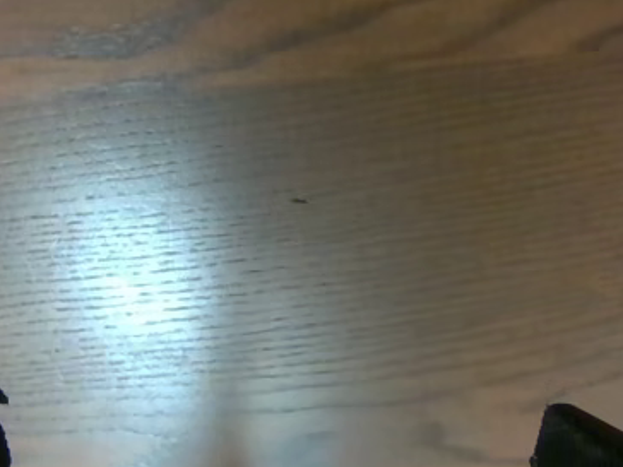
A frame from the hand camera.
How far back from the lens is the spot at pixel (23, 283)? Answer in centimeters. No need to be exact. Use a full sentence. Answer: Looking through the camera, the spot at pixel (23, 283) is about 23 centimeters away.
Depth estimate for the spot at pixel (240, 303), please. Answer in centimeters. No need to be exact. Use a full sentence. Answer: Along the camera's viewing axis, the spot at pixel (240, 303) is 25 centimeters out.
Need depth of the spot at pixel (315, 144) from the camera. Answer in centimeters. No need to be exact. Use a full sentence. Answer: The distance from the camera to the spot at pixel (315, 144) is 22 centimeters.
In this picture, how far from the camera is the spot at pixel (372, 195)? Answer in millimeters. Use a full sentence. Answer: The spot at pixel (372, 195) lies at roughly 230 millimeters from the camera.
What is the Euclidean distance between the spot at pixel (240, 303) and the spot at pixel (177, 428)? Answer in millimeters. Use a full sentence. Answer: The spot at pixel (240, 303) and the spot at pixel (177, 428) are 84 millimeters apart.
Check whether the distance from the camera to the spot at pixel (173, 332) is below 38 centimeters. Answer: yes
